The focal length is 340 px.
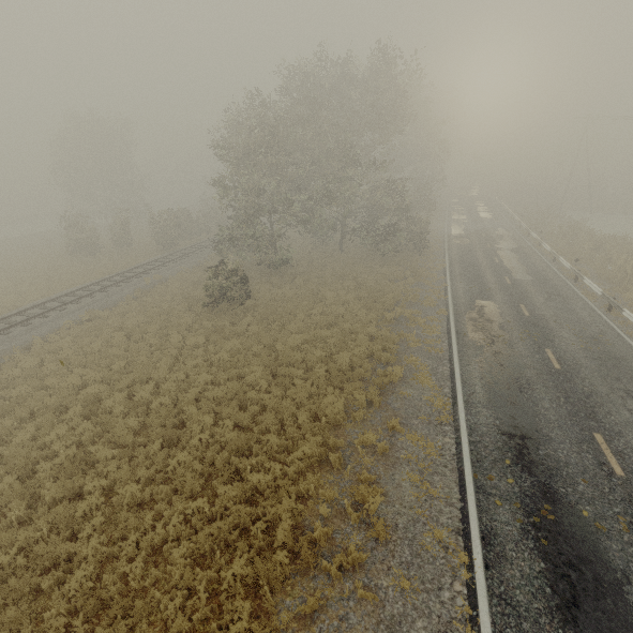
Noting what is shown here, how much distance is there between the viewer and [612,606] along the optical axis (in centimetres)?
659

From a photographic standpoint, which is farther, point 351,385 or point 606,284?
point 606,284

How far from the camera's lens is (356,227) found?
30.9 meters

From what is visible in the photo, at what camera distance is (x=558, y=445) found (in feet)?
33.0

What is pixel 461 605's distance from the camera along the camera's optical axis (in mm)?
6828

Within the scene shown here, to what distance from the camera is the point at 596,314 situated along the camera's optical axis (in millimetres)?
18067

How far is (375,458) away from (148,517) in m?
6.06

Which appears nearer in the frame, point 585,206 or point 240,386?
point 240,386

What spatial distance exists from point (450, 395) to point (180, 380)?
10.3 m

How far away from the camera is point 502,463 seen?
9.61 meters

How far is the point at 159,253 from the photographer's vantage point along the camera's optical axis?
3361 cm

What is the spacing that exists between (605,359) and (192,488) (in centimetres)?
1593

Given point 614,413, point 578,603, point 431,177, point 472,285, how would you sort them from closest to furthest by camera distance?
1. point 578,603
2. point 614,413
3. point 472,285
4. point 431,177

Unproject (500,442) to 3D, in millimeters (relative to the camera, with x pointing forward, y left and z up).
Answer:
(10266, -5354, -3660)

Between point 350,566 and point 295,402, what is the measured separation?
5439 millimetres

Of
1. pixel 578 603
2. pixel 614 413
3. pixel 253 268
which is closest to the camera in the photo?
pixel 578 603

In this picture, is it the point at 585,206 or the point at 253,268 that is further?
the point at 585,206

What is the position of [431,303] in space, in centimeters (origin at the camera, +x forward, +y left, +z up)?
(2007, -662, 79)

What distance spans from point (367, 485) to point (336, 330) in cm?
870

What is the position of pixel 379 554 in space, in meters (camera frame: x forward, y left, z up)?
(7.72, -1.37, -5.19)
